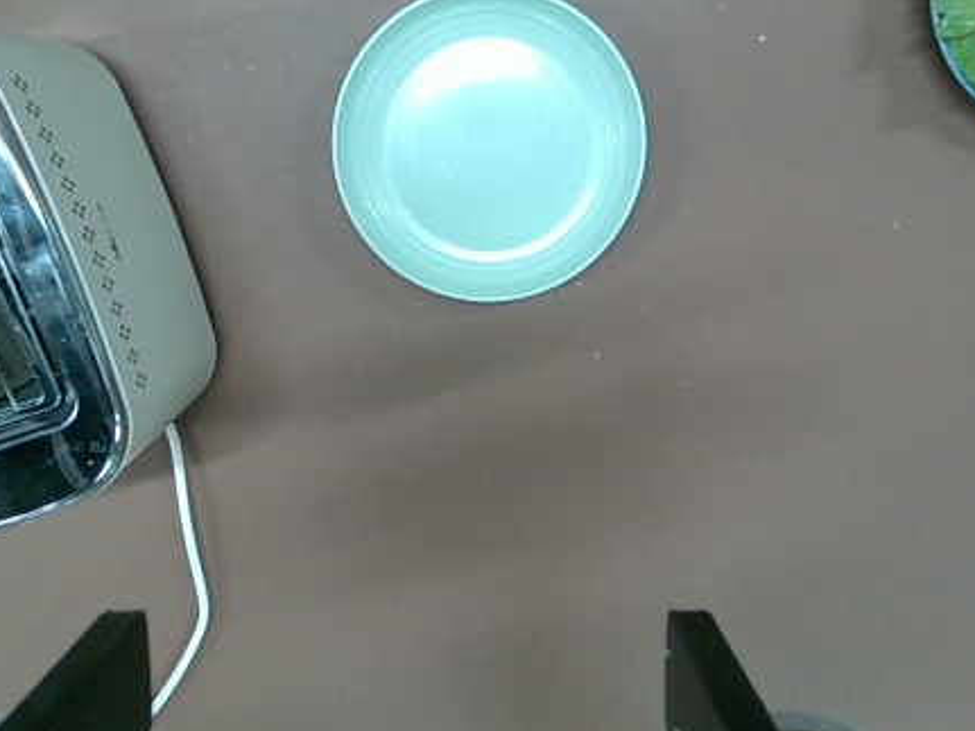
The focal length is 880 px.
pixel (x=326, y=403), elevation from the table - 0 centimeters
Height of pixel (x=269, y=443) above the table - 0 centimeters
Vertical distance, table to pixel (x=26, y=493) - 18 centimeters
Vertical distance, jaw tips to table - 44 centimeters
